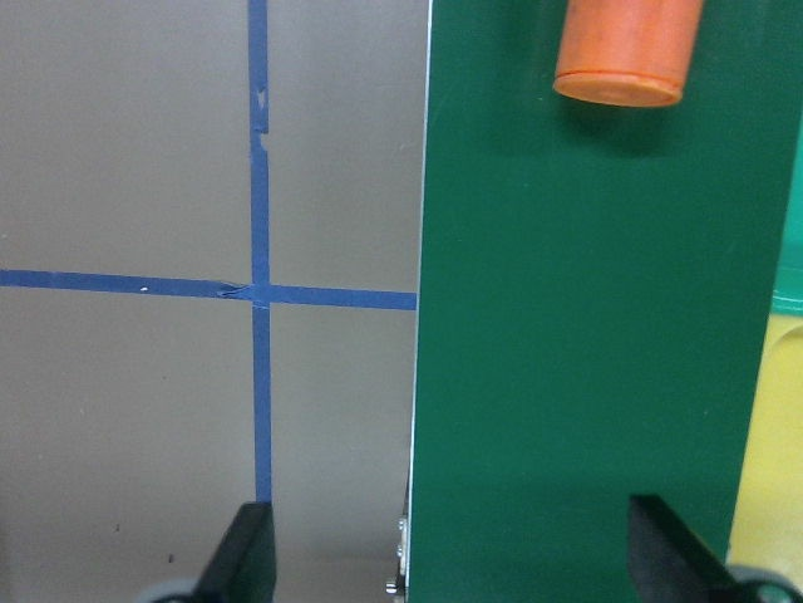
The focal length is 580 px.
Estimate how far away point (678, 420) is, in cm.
25.8
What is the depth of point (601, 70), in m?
0.199
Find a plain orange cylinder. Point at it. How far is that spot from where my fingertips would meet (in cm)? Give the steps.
Where the fingertips would meet: at (446, 512), depth ≈ 16.0 cm
Plain orange cylinder: at (625, 49), depth ≈ 19.6 cm
Forward = object depth − fingertip depth = 19.6 − 16.0 = 3.6 cm
Right of the fingertips ≈ 6.3 cm
Down from the fingertips ≈ -14.2 cm
Straight-line distance = √(forward² + right² + down²) = √(3.6² + 6.3² + (-14.2)²) = 15.9 cm
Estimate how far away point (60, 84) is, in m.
0.315
